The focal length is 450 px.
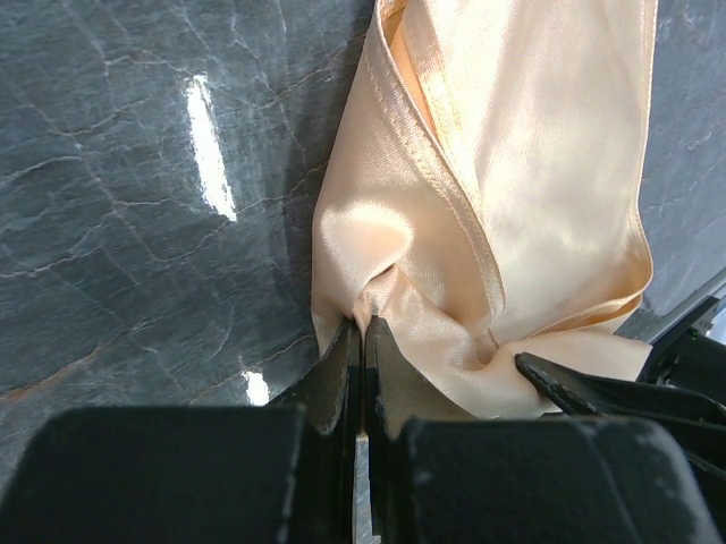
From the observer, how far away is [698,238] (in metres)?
0.393

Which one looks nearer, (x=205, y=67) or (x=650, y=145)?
(x=205, y=67)

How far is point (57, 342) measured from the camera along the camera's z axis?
0.337 feet

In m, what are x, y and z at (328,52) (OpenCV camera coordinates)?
(-0.011, -0.058, 0.115)

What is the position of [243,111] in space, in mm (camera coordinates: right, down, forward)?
(-31, -40, 108)

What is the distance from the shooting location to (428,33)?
0.428 feet

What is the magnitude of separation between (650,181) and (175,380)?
0.956 feet

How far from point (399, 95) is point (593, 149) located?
0.431 feet

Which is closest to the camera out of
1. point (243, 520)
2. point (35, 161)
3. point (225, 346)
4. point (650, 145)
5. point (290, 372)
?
point (243, 520)

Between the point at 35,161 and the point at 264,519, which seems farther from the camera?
the point at 35,161

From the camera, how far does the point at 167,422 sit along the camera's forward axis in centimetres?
3.3

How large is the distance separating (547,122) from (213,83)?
140 millimetres

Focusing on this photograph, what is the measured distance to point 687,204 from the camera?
1.110 feet

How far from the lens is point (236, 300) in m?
0.128

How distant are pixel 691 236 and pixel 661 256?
57 millimetres

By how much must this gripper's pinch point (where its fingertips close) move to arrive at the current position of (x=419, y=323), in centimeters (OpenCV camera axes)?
(2.0, 0.0, 1.6)

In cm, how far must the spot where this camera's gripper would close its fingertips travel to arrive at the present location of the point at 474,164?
7.4

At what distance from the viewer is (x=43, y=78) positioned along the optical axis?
0.273 feet

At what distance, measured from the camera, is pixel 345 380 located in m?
0.092

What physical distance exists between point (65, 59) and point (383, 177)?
0.082m

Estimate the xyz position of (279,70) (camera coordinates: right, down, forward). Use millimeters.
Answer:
(-22, -50, 110)

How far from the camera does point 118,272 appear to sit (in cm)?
10.5

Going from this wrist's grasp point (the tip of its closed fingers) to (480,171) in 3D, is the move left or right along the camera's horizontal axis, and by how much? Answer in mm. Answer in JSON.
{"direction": "right", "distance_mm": 44}

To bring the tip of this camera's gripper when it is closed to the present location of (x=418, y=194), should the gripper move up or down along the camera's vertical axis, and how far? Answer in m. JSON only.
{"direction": "up", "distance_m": 0.044}

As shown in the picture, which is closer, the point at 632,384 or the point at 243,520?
the point at 243,520

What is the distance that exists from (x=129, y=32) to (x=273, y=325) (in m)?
0.085

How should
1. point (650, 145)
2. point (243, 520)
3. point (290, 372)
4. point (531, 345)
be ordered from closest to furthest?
point (243, 520) < point (290, 372) < point (531, 345) < point (650, 145)
